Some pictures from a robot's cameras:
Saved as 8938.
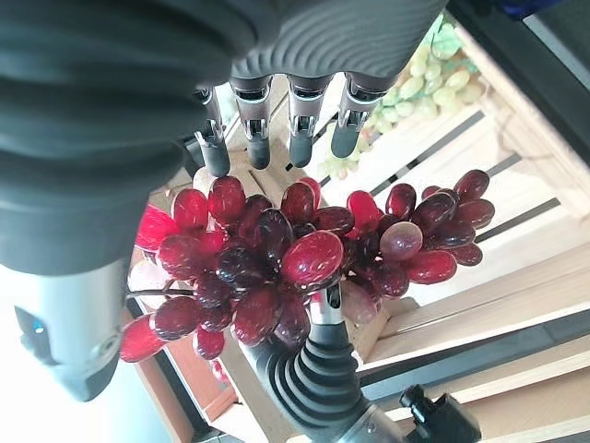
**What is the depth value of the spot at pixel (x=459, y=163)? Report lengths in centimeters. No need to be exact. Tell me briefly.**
Estimated at 43 cm.

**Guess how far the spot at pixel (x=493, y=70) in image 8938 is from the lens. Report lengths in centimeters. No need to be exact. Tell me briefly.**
Close to 28 cm.

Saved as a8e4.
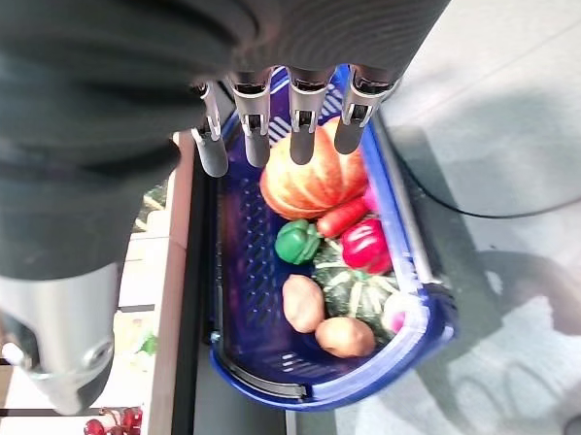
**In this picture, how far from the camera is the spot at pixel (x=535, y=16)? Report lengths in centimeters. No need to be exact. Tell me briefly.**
Depth: 65 cm.

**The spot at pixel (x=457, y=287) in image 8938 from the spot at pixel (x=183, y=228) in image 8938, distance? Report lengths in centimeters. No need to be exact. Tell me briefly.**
That's roughly 47 cm.

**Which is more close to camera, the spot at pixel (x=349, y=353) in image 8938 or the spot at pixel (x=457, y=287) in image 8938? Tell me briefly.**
The spot at pixel (x=349, y=353) in image 8938 is closer.

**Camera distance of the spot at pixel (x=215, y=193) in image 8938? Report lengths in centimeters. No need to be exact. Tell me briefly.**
Approximately 15 cm.

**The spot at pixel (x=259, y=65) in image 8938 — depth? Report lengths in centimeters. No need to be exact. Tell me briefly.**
That's 8 cm.

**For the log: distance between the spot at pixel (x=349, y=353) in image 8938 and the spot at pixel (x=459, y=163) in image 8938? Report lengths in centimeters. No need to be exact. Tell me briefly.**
About 38 cm, straight-line.

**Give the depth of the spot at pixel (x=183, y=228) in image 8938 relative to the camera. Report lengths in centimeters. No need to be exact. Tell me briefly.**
Roughly 15 cm.

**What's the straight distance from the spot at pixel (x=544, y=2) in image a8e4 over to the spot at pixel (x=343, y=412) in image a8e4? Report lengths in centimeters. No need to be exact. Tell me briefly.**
Looks like 92 cm.

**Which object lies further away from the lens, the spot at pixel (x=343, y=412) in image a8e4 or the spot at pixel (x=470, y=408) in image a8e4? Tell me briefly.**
The spot at pixel (x=343, y=412) in image a8e4, I'd say.

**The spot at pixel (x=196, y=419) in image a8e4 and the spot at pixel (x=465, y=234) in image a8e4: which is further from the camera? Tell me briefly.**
The spot at pixel (x=465, y=234) in image a8e4 is the farther one.

